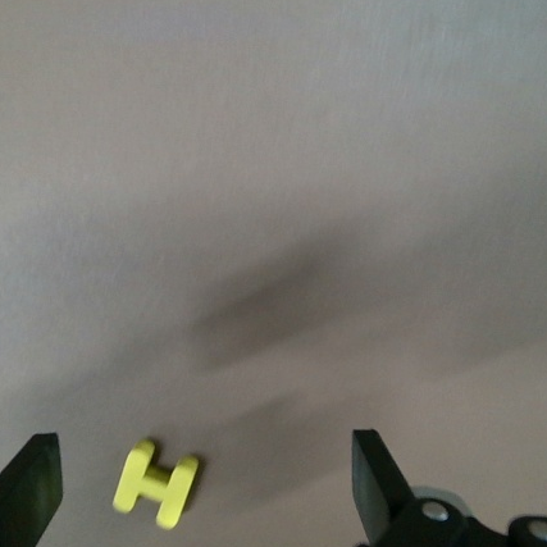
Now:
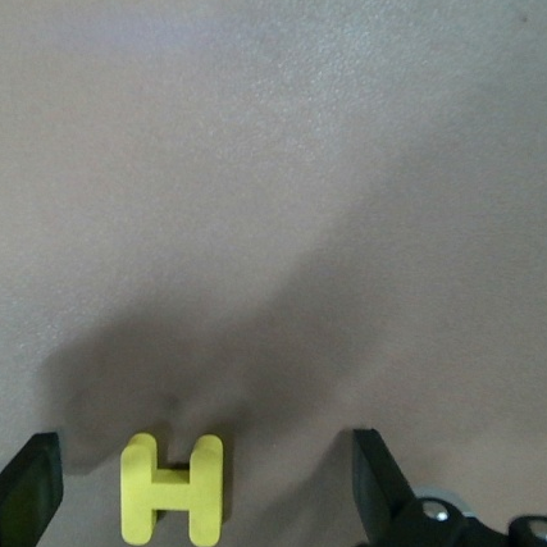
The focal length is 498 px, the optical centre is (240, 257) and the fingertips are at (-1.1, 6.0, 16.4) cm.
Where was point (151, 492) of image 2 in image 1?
[141, 483]
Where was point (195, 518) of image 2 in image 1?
[164, 507]
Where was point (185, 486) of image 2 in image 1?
[164, 486]
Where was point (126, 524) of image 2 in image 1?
[118, 495]
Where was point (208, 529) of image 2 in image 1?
[172, 516]
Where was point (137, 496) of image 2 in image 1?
[130, 481]
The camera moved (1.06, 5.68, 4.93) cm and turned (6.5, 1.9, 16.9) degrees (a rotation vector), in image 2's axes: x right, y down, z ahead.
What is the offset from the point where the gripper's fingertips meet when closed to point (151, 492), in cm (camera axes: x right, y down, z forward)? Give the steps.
Same point in image 1: (141, 483)
Lens distortion: small
With the camera's turn undone = (141, 483) rotated by (-6.5, -1.9, -16.9) degrees = (201, 579)
Disparity in y = 579 - 492 = 87 px
Pixels from centre = 579 - 257 = 322 px
Depth = (focal length × move down - pixels from centre × move ahead) / disparity = (498 × 5.68 - 322 × 4.93) / 87 = (2828.64 - 1587.46) / 87 = 1241.18 / 87 = 14.3 cm
Right of the camera = (x - centre x) × depth / focal length = (151 - 240) × 14.3 / 498 = -2.6 cm
Down from the camera = (y - centre y) × depth / focal length = (492 - 257) × 14.3 / 498 = 6.7 cm
Offset = (right, down, depth) - fingertips = (-2.6, 6.7, 14.3) - (-1.1, 6.0, 16.4) = (-1.5, 0.7, -2.1) cm
Would the fingertips close on that exact spot? yes
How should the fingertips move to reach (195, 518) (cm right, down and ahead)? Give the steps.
Same point in image 1: (164, 507)
Lens distortion: small
With the camera's turn undone = (164, 507) rotated by (-6.5, -1.9, -16.9) degrees = (232, 598)
Disparity in y = 598 - 518 = 80 px
Pixels from centre = 598 - 257 = 341 px
Depth = (focal length × move down - pixels from centre × move ahead) / disparity = (498 × 5.68 - 341 × 4.93) / 80 = (2828.64 - 1681.13) / 80 = 1147.51 / 80 = 14.3 cm
Right of the camera = (x - centre x) × depth / focal length = (195 - 240) × 14.3 / 498 = -1.3 cm
Down from the camera = (y - centre y) × depth / focal length = (518 - 257) × 14.3 / 498 = 7.5 cm
Offset = (right, down, depth) - fingertips = (-1.3, 7.5, 14.3) - (-1.1, 6.0, 16.4) = (-0.2, 1.5, -2.1) cm
Would the fingertips close on that exact spot? maybe
